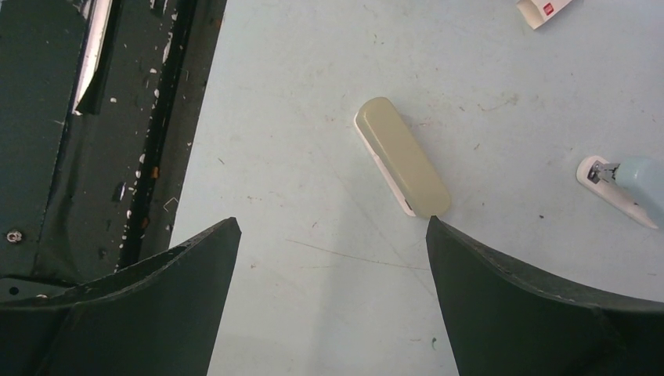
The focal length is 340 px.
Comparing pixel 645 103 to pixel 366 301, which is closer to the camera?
pixel 366 301

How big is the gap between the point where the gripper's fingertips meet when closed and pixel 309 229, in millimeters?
147

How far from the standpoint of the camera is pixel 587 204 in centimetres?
32.8

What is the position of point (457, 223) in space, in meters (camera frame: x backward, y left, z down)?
(-0.312, -0.113, 0.033)

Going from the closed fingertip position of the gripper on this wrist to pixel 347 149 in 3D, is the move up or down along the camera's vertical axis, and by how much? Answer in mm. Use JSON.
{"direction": "up", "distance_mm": 51}

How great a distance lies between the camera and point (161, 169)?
0.28 metres

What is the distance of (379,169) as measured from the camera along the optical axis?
0.30 meters

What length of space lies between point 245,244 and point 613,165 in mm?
332

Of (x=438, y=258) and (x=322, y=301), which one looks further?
(x=322, y=301)

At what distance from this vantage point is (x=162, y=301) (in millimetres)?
84

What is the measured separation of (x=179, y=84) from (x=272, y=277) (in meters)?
0.18

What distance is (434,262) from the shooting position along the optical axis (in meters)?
0.14

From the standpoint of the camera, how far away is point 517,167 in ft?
1.04

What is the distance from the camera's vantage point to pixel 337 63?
288mm

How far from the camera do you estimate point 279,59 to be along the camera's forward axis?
0.925ft

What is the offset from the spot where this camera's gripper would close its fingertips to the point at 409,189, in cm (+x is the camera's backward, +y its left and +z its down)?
(-10.6, -5.8, -1.6)

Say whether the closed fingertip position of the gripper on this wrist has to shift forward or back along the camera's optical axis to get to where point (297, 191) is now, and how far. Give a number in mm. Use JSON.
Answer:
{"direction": "forward", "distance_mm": 141}

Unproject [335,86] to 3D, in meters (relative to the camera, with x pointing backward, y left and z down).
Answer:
(-0.289, -0.001, -0.087)

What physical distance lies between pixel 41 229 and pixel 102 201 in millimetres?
49

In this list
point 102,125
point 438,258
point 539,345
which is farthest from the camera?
point 102,125

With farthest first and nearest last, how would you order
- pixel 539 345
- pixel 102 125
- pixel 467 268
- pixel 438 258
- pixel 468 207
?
pixel 468 207
pixel 102 125
pixel 438 258
pixel 467 268
pixel 539 345

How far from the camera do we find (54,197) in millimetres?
262

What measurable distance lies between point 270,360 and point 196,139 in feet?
0.66

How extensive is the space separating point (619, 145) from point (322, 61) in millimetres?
301

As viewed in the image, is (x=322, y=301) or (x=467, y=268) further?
(x=322, y=301)

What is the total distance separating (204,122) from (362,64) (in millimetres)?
142

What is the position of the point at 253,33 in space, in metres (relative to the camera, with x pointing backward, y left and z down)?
(-0.278, 0.067, -0.128)
